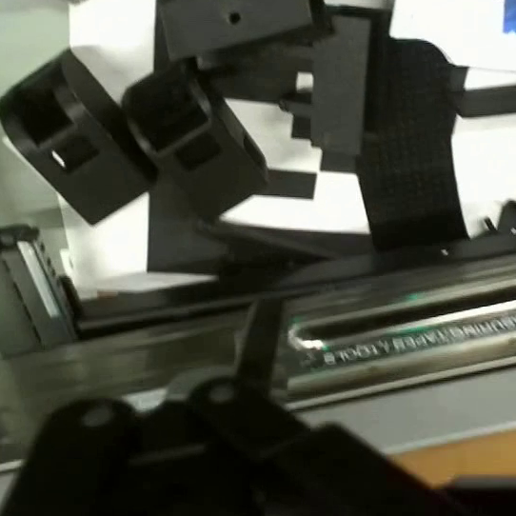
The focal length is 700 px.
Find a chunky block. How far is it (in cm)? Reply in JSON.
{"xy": [97, 171], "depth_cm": 37.9}
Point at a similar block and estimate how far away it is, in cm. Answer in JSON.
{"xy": [219, 164], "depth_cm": 38.8}
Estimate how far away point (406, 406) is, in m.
0.319
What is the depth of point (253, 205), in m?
0.451
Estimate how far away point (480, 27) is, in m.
0.414
